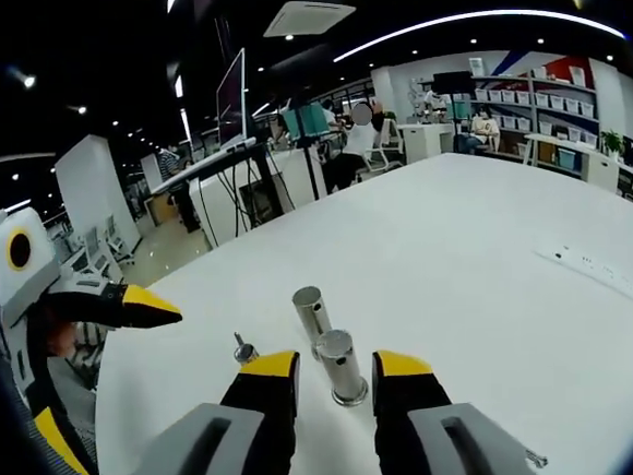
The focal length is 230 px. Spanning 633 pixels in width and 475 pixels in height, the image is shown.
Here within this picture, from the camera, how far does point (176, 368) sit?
180 millimetres

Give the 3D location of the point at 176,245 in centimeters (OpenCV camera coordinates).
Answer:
(-203.1, 8.4, 291.1)

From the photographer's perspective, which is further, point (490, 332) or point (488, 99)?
point (488, 99)

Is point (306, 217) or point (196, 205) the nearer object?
point (306, 217)

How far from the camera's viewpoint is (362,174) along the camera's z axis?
2416mm

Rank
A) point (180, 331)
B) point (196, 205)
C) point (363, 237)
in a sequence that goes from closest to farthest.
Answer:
point (180, 331) < point (363, 237) < point (196, 205)

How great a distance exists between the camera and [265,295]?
10.43 inches

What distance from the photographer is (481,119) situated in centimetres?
289.6

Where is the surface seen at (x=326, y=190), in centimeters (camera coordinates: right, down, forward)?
(10.4, -47.4, 230.4)

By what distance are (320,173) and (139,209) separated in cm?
463.6

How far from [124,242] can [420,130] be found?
4.90m

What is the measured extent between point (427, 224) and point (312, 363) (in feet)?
0.86

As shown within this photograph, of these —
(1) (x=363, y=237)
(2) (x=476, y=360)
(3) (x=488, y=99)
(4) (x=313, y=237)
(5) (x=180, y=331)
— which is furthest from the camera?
(3) (x=488, y=99)

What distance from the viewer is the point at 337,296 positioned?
0.23m

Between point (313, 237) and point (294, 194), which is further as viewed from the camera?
point (294, 194)

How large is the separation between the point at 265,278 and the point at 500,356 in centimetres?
27.6

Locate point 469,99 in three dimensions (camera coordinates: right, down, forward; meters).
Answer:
(3.260, -3.052, 3.520)

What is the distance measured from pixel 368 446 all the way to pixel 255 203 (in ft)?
7.80

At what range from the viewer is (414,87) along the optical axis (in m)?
4.46

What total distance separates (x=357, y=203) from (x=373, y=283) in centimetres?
25.2

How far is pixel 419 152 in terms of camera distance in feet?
9.84

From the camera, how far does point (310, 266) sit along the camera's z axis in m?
0.30

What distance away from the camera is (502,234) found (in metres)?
0.25
